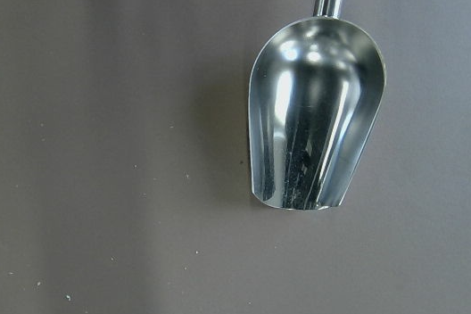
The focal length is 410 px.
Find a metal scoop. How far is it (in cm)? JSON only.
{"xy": [317, 83], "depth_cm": 30.8}
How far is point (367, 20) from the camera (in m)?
0.331
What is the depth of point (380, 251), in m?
0.341
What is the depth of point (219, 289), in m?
0.343
